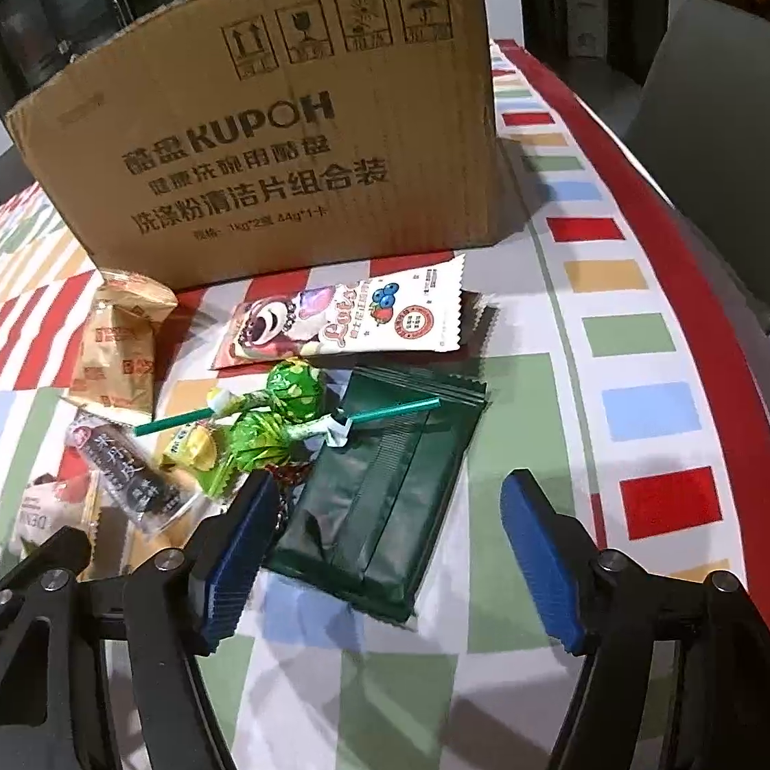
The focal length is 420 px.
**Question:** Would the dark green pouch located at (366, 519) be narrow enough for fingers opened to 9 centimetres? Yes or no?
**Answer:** Yes.

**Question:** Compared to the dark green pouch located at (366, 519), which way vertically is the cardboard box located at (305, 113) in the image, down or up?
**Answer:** up

